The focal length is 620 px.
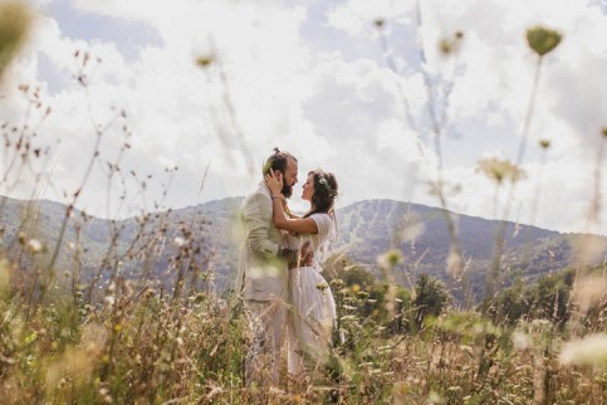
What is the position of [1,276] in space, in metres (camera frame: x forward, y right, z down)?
(2.52, -1.24, 0.30)

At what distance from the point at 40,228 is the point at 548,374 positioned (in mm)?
2721

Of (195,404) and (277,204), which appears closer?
(195,404)

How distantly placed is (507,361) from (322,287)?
141 cm

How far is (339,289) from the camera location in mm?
4677

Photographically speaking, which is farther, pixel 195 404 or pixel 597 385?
pixel 597 385

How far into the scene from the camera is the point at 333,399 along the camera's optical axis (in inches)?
160

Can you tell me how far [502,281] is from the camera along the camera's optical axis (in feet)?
8.15

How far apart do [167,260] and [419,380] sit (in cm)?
125

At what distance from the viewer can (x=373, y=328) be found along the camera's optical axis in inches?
141

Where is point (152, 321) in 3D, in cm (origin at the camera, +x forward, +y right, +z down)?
(302, -74, 58)

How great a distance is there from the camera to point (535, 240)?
2.19m

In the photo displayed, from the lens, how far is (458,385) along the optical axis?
3.39 m

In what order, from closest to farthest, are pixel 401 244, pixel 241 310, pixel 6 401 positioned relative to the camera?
pixel 6 401
pixel 401 244
pixel 241 310

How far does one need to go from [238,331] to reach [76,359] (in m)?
1.90

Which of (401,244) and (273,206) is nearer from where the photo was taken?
(401,244)

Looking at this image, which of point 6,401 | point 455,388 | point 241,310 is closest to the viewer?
point 6,401

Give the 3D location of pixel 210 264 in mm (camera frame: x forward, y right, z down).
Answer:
(4534, -683, 456)

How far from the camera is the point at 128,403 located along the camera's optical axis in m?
2.38

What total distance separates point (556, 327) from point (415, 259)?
106 cm

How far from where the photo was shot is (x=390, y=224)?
2.56 meters

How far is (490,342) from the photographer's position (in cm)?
320

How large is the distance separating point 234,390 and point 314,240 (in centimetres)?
273
